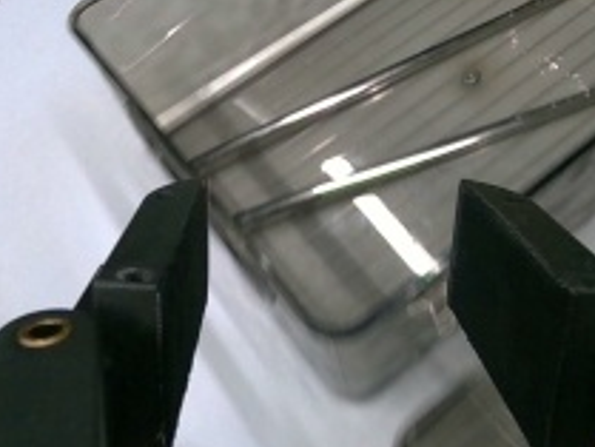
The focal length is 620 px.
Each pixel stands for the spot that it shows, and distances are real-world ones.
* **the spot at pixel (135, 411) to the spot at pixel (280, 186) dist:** 185mm.
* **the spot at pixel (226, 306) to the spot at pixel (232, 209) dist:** 41mm.
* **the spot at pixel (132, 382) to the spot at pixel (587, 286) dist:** 53mm.
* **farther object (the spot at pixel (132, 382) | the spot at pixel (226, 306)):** The spot at pixel (226, 306).
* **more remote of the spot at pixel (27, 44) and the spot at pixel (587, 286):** The spot at pixel (27, 44).
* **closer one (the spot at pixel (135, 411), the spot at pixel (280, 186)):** The spot at pixel (135, 411).
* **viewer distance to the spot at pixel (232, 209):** 254mm.
